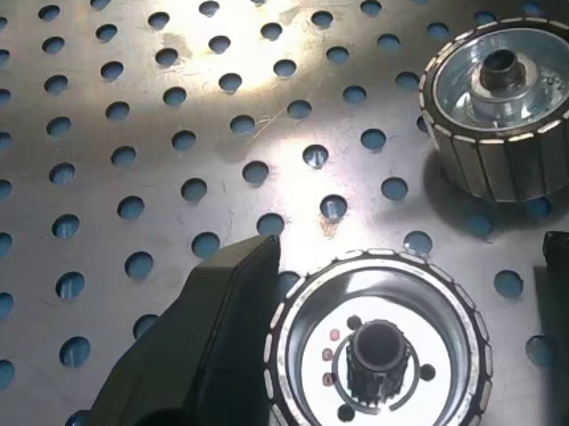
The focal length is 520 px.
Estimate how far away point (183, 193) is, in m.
0.126
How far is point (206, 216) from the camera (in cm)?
12.2
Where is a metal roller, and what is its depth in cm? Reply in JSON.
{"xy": [507, 90], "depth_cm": 10.7}
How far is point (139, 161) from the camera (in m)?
0.131
